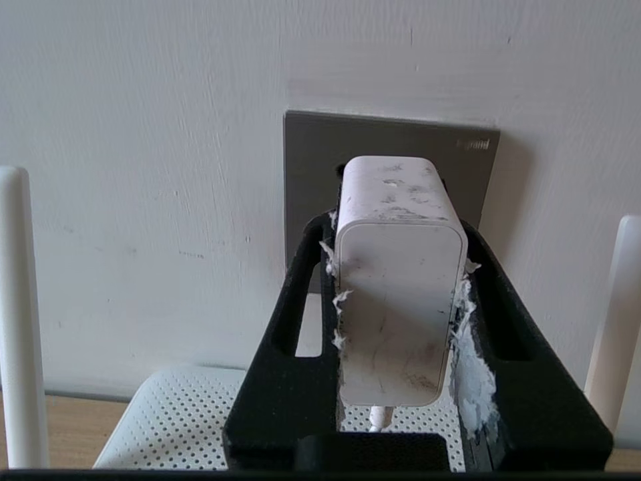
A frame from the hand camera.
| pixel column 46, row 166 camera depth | 21.0 cm. |
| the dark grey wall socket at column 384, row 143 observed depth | 17.6 cm. |
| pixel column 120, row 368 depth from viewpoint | 27.2 cm. |
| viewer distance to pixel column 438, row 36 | 16.1 cm. |
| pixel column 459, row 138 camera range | 17.0 cm. |
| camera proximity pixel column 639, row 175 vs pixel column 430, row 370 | Pixel column 430, row 370. |
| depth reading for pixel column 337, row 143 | 17.8 cm. |
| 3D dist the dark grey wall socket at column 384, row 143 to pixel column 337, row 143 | 1.9 cm. |
